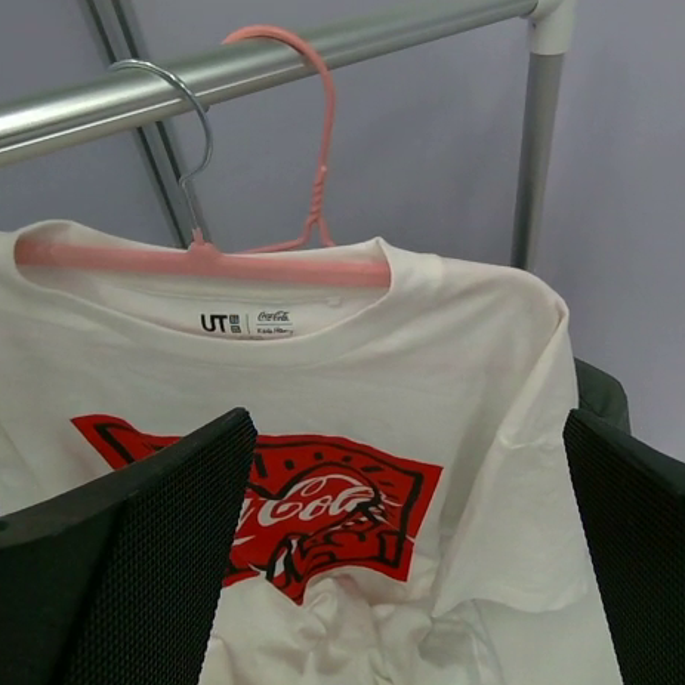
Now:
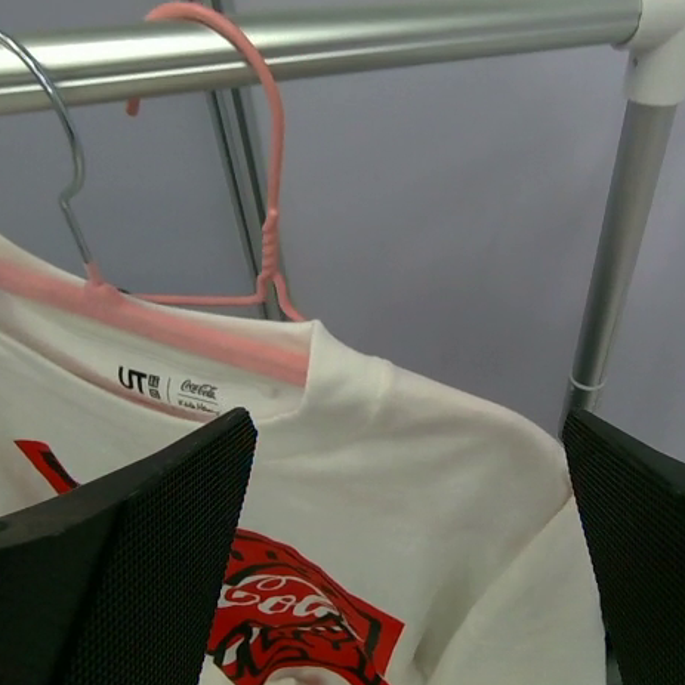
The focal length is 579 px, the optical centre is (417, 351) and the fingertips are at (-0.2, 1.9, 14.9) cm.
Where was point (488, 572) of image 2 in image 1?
[507, 397]
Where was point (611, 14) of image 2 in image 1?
out of view
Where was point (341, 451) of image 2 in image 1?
[400, 330]
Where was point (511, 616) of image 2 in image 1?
[529, 420]
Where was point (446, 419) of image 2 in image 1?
[479, 284]
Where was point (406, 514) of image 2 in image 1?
[446, 368]
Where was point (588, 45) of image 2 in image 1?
[505, 19]
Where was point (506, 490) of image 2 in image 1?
[520, 328]
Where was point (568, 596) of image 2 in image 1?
[561, 397]
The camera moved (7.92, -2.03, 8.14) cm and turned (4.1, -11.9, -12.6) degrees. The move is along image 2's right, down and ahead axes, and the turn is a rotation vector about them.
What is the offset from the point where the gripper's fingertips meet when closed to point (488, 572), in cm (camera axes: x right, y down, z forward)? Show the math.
Same point in image 1: (507, 397)
Lens distortion: small
With the camera's turn undone = (507, 397) rotated by (-4.1, 11.9, 12.6) degrees = (619, 476)
Disparity in x = 619 - 488 = 131 px
Pixels from centre = 619 - 417 = 202 px
Depth = (focal length × move right - pixels from centre × move ahead) / disparity = (579 × 7.92 - 202 × 8.14) / 131 = (4585.68 - 1644.28) / 131 = 2941.4 / 131 = 22.5 cm
Right of the camera = (x - centre x) × depth / focal length = (488 - 417) × 22.5 / 579 = 2.8 cm
Down from the camera = (y - centre y) × depth / focal length = (572 - 351) × 22.5 / 579 = 8.6 cm
From the fingertips = (right, down, depth) - fingertips = (2.8, 8.6, 22.5) - (-0.2, 1.9, 14.9) = (3.0, 6.7, 7.6) cm
Is that point where the fingertips would close? no
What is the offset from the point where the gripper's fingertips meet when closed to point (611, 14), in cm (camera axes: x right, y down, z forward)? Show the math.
Same point in image 1: out of view, so can't triangulate
Depth ≈ 19.4 cm
Right of the camera ≈ 6.6 cm
Down from the camera ≈ -11.5 cm
From the fingertips = (right, down, depth) - fingertips = (6.6, -11.5, 19.4) - (-0.2, 1.9, 14.9) = (6.8, -13.4, 4.5) cm
Is that point where the fingertips would close? no
